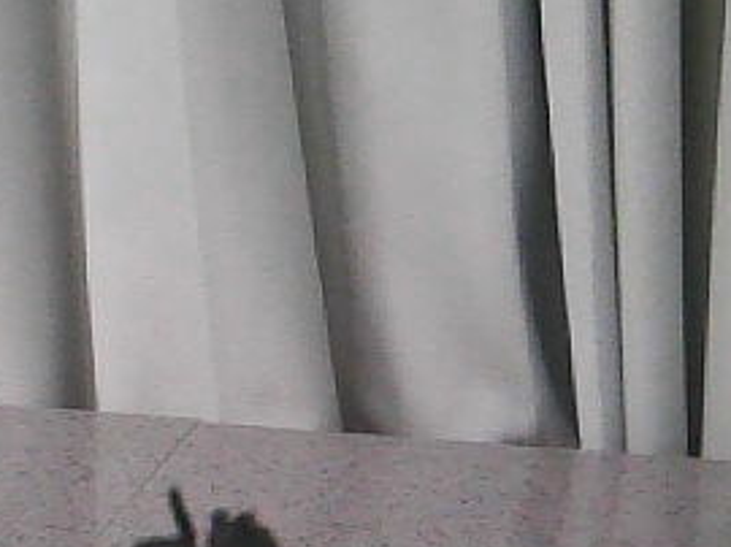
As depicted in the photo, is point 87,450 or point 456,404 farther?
point 456,404

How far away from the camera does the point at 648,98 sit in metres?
0.61

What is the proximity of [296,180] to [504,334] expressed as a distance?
12.8 cm

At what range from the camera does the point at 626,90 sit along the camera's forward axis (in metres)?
0.61

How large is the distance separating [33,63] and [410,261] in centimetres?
21.8

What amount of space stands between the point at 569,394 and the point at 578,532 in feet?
0.45

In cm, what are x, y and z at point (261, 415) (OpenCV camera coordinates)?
(-5.2, 7.1, 65.9)

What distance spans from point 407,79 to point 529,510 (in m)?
0.22

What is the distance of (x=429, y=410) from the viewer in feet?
2.24

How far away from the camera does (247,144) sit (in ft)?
2.07

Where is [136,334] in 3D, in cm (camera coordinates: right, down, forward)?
(-11.6, 3.1, 66.8)

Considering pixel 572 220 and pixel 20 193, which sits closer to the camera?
pixel 572 220

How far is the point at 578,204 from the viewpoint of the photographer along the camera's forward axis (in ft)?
2.05

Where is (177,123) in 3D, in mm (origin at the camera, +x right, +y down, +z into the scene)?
(-90, -72, 632)

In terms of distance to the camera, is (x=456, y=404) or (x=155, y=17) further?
(x=456, y=404)

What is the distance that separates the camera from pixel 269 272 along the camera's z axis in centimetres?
64.6

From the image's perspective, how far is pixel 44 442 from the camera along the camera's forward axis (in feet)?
2.05

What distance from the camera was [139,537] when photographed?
0.52 meters

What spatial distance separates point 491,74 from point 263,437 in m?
0.20

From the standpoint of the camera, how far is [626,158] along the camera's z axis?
61.9 centimetres

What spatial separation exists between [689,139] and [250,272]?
0.695 ft
